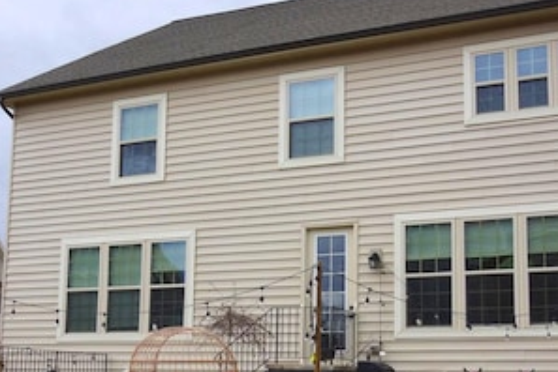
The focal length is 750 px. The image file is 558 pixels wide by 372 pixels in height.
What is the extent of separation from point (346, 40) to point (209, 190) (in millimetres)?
3235

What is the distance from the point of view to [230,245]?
11971mm

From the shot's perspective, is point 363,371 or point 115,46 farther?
point 115,46

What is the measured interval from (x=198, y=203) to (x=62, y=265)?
2846mm

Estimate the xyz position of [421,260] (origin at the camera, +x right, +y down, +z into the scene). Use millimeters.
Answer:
(2054, 1069, 10615)

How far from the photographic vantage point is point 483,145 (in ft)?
34.7

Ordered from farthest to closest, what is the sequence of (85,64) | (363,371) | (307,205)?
(85,64)
(307,205)
(363,371)

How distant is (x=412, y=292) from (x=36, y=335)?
6809mm

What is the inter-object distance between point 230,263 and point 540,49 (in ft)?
18.3

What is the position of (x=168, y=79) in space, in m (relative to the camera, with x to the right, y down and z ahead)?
(-1.91, -1.80, 13.23)

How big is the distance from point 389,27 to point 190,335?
18.7 feet

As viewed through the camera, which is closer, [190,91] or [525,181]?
[525,181]

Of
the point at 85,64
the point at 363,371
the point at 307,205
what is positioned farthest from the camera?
the point at 85,64

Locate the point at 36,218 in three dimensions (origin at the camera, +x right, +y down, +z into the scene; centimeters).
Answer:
(-440, 62, 1369)

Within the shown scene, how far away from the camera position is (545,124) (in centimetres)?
1026

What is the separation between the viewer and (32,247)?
13569mm

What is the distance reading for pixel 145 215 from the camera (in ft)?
42.0

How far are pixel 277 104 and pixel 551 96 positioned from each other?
4.23m

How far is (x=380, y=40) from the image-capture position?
11596 mm

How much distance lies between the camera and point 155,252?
1255 cm

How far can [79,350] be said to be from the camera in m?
12.7

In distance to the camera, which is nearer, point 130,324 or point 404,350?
point 404,350

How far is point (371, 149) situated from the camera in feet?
37.4
